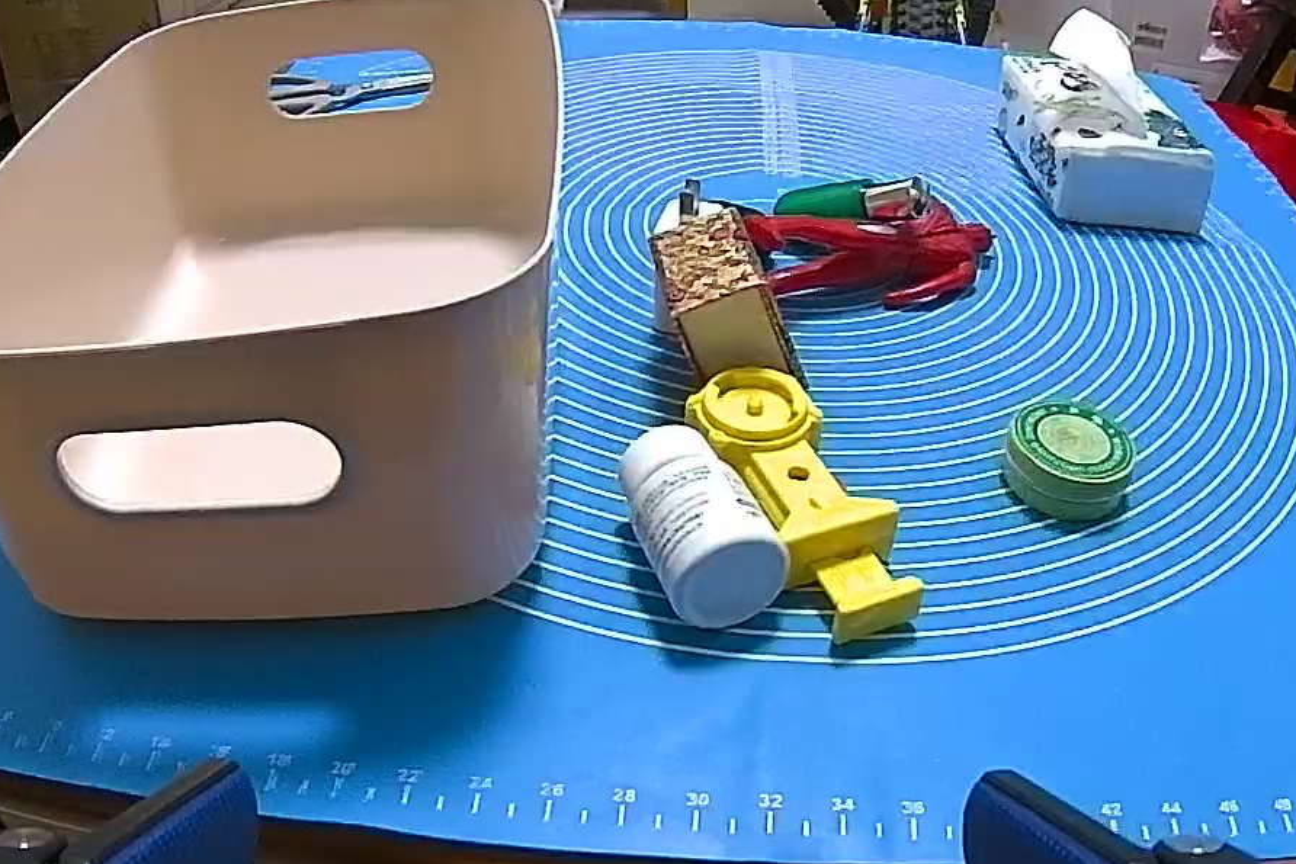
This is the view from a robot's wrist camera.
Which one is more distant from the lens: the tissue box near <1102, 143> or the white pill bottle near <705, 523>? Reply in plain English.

Depth comparison of the tissue box near <1102, 143> and the white pill bottle near <705, 523>: the farther is the tissue box.

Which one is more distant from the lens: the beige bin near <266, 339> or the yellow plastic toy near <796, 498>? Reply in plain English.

Depth comparison of the beige bin near <266, 339> and the yellow plastic toy near <796, 498>: the farther is the yellow plastic toy.

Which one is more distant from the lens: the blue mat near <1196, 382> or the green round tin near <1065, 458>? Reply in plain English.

Depth comparison of the blue mat near <1196, 382> and the green round tin near <1065, 458>: the farther is the blue mat.

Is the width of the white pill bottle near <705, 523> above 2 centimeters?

yes

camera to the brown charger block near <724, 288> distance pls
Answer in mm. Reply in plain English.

From the viewpoint of this photo, the brown charger block near <724, 288> is 376 millimeters away.

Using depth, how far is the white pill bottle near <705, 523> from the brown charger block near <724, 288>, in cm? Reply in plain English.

The straight-line distance between the white pill bottle near <705, 523> and the brown charger block near <724, 288> is 10 centimeters.

